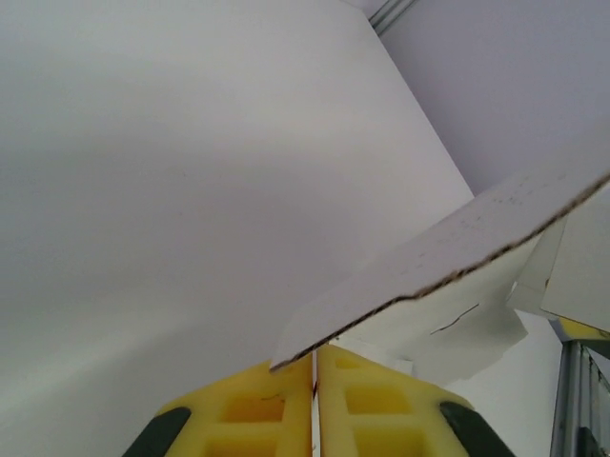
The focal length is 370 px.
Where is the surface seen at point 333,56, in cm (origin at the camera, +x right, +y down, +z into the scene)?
(4.3, -23.8, 51.5)

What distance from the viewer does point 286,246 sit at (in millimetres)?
293

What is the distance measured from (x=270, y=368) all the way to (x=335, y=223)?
28.0cm

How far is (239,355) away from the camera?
22.5 cm

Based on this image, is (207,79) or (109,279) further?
(207,79)

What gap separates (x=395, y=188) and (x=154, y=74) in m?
0.308

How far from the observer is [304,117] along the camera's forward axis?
39.3 centimetres

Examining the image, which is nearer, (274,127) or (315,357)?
(315,357)

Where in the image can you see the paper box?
[457,258]

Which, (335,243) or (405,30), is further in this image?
(405,30)

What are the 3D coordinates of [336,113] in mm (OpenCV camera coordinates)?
(42, -138, 449)

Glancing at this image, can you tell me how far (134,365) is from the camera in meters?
0.183

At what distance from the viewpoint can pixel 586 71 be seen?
1.872 ft

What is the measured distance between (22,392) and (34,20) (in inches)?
8.29

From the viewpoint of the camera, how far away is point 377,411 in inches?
2.84

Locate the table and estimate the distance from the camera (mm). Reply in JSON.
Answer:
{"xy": [172, 190], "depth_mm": 241}

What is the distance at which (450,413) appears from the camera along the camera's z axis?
6.0 centimetres

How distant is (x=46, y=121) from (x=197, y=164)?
92mm

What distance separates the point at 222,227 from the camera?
0.842 ft
